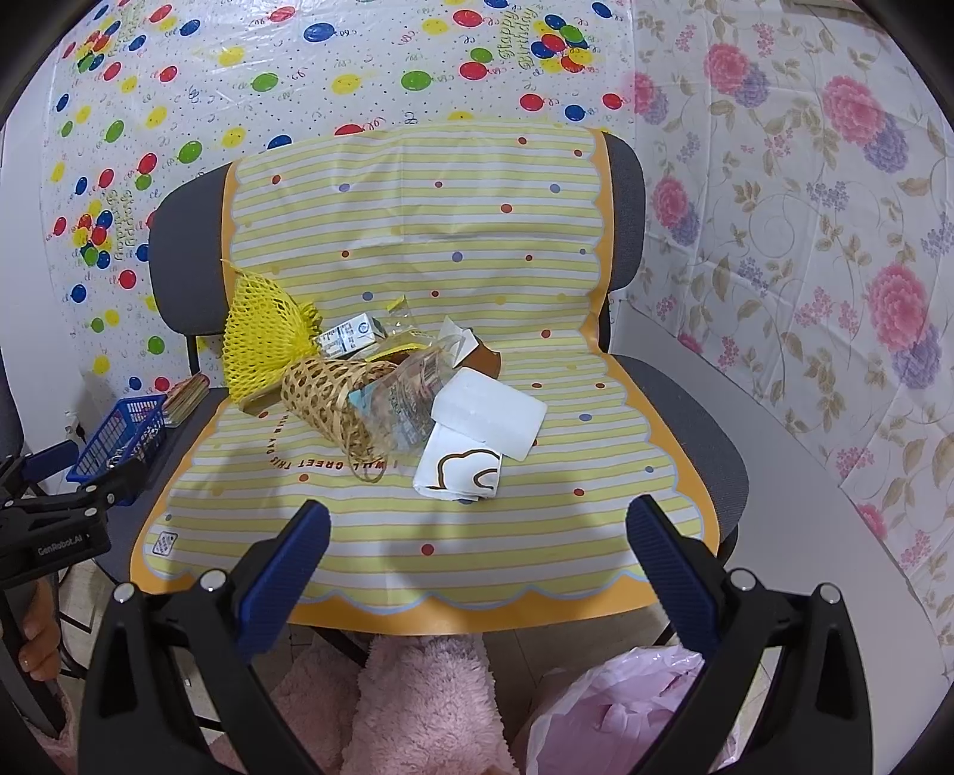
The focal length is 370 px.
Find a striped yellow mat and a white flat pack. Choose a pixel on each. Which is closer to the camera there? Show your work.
Striped yellow mat: pixel (537, 525), depth ≈ 28.6 cm
White flat pack: pixel (489, 412), depth ≈ 34.7 cm
Compare the depths: 28.6 < 34.7
Closer: striped yellow mat
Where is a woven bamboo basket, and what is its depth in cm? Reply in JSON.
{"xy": [325, 397], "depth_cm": 30.6}
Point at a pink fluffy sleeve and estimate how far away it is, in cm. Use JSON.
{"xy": [418, 704], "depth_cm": 23.5}
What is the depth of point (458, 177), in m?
0.433
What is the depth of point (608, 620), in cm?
60.9
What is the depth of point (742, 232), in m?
0.444
